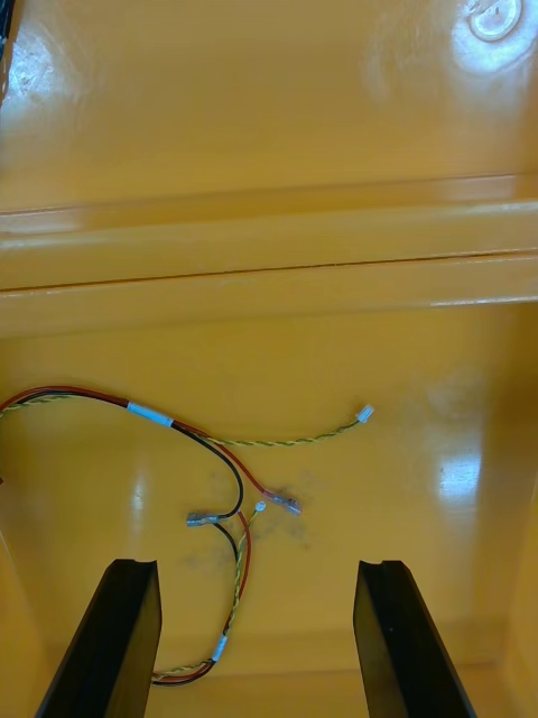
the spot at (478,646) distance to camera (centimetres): 29.0
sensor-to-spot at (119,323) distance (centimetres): 13.5
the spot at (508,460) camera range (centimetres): 23.4
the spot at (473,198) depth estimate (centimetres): 14.1
